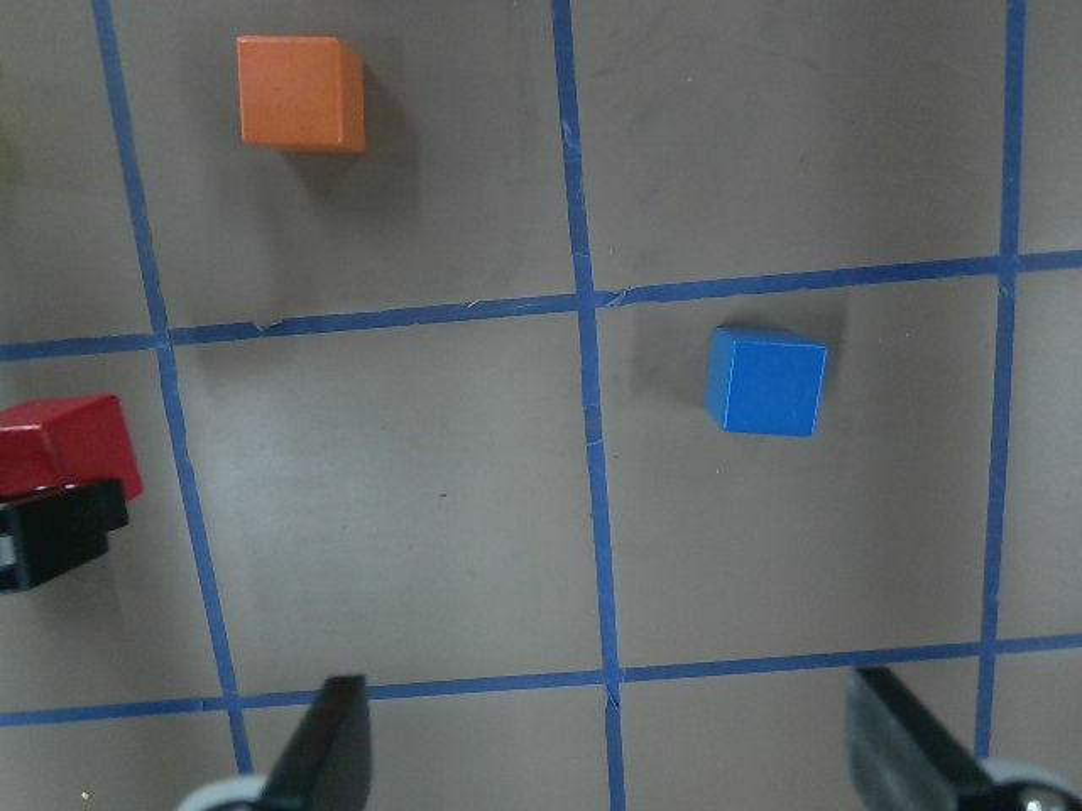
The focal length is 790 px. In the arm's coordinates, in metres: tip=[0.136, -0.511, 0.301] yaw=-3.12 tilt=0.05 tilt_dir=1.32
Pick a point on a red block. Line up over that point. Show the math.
Red block: pixel (70, 440)
Where the gripper would land: (573, 419)
Error right in the image ≈ -0.229 m
Error up in the image ≈ 0.016 m (as if seen from straight overhead; perspective puts the point's pixel below the landing spot)
Image right, in the arm's axes = (cos(yaw), sin(yaw)) = (cos(-3.12), sin(-3.12)) = (-1.000, -0.022)
Image up, in the arm's axes = (-sin(yaw), cos(yaw)) = (0.022, -1.000)
Move = error right × image right + error up × image up = -0.229 × (-1.000, -0.022) + 0.016 × (0.022, -1.000) = (0.229, -0.011) m
Target = tip + move = (0.136, -0.511) + (0.229, -0.011) = (0.365, -0.522) m
Distance to move = √(0.229² + (-0.011)²) = 0.229 m
Already lined up (within 0.02 m)? 0.229 ≥ 0.02, so no
